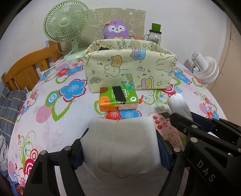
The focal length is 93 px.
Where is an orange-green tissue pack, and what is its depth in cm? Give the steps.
Location: (118, 98)
Edge pixels: (99, 99), (137, 96)
Span in the image = √((137 - 99)² + (99 - 96)²) = 38 px
Real span ≈ 7.1 cm
Depth = focal length × real span / span in the image = 93 × 7.1 / 38 = 17.4 cm
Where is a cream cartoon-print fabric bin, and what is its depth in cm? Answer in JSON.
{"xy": [129, 69], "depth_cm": 16.9}
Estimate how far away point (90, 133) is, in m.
0.096
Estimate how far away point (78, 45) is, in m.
0.468
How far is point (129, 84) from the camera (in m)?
0.198
